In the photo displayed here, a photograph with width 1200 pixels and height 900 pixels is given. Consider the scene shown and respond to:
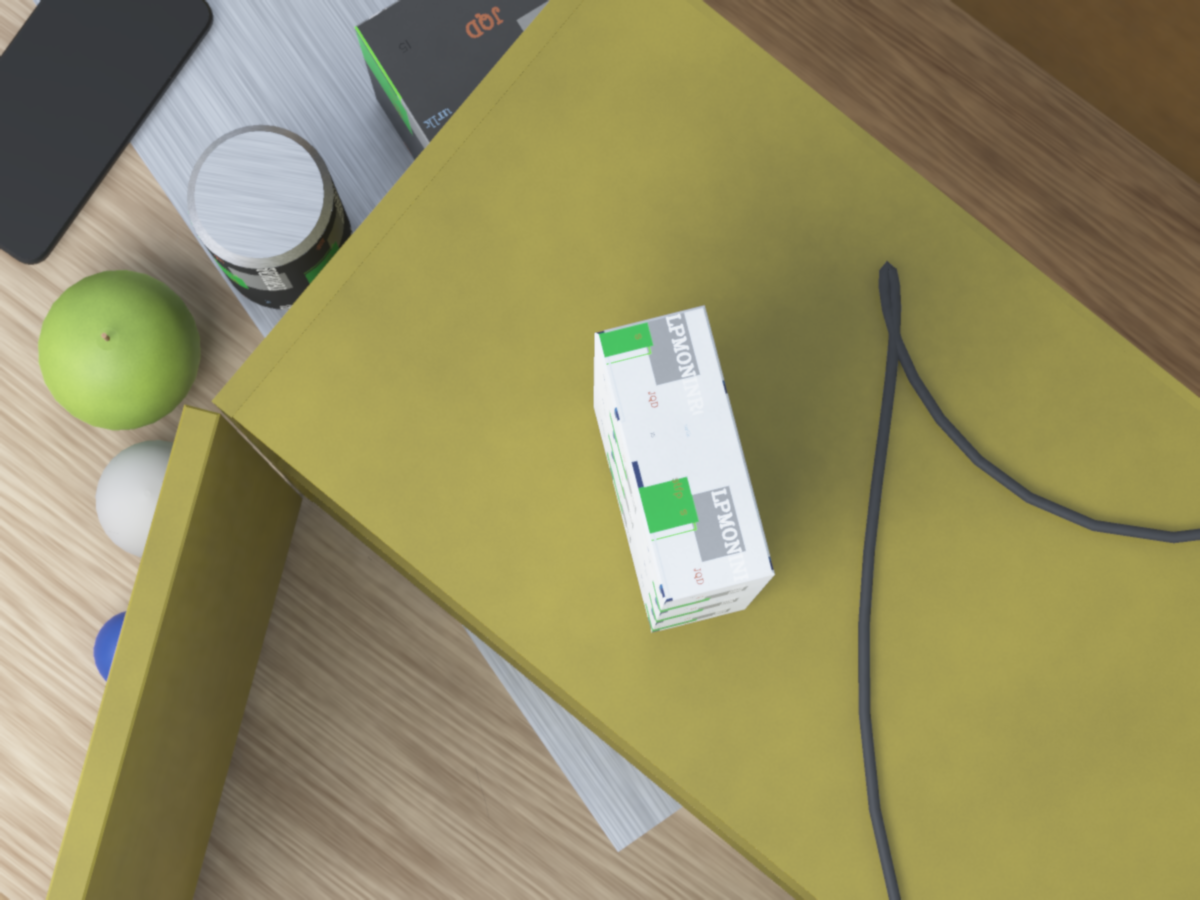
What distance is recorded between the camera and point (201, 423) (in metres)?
1.095

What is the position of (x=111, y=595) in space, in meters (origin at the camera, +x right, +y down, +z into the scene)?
(-0.236, 0.070, 1.412)

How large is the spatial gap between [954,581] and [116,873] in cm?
34.4

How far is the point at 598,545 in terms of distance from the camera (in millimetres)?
1090

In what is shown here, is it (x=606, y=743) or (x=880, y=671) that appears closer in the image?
(x=880, y=671)

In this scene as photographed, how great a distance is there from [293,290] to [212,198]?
0.081 m

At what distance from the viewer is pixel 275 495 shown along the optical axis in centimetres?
131.2

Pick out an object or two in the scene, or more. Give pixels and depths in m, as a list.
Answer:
- box [679, 469]: 0.915 m

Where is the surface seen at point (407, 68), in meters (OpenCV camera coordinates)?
(-0.086, -0.170, 1.300)

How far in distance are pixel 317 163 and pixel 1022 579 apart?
0.403 metres

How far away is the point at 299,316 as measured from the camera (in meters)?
1.099

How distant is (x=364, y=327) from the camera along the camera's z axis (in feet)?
3.607

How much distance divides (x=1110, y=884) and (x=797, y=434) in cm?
20.2

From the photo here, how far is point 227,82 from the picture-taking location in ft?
4.728

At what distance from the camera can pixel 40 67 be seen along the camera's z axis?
1433 millimetres

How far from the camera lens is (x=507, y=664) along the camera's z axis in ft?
4.621

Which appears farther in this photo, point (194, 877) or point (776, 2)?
point (776, 2)

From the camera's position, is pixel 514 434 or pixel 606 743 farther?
pixel 606 743
